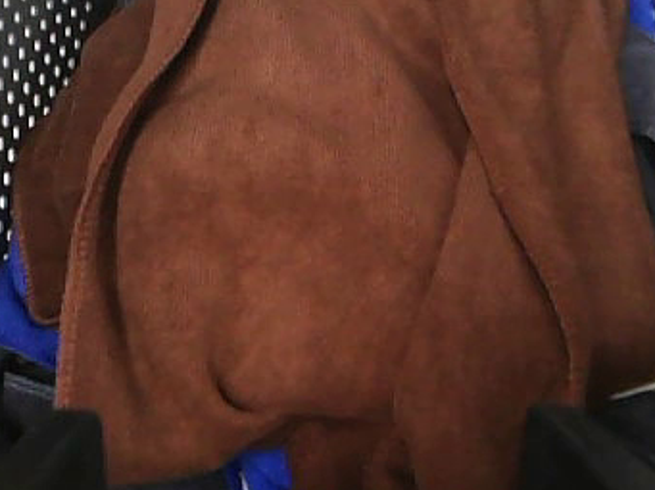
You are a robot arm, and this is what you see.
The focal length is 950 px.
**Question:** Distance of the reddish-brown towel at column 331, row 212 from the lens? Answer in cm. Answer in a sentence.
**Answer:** Seen from the camera, the reddish-brown towel at column 331, row 212 lies at a depth of 29 cm.

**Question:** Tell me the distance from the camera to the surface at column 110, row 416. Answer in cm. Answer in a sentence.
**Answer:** The estimated depth of the surface at column 110, row 416 from the camera is 27 cm.

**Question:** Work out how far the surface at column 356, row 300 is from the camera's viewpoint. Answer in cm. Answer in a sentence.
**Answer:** The surface at column 356, row 300 has a depth from the camera of 28 cm.

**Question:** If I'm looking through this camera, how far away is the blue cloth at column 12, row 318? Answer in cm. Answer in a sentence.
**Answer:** The blue cloth at column 12, row 318 lies at roughly 33 cm from the camera.

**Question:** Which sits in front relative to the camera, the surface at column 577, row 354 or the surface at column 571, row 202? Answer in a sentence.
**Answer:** Weighing the surface at column 577, row 354 against the surface at column 571, row 202 for camera distance, the nearer is the surface at column 577, row 354.

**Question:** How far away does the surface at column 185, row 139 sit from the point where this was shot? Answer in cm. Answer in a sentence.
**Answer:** Looking through the camera, the surface at column 185, row 139 is about 30 cm away.

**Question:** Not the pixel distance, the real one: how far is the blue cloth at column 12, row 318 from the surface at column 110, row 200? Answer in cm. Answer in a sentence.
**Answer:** The blue cloth at column 12, row 318 and the surface at column 110, row 200 sit about 6 cm from each other.

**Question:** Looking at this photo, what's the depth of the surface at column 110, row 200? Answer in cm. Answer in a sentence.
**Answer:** The range from the camera to the surface at column 110, row 200 is 30 cm.

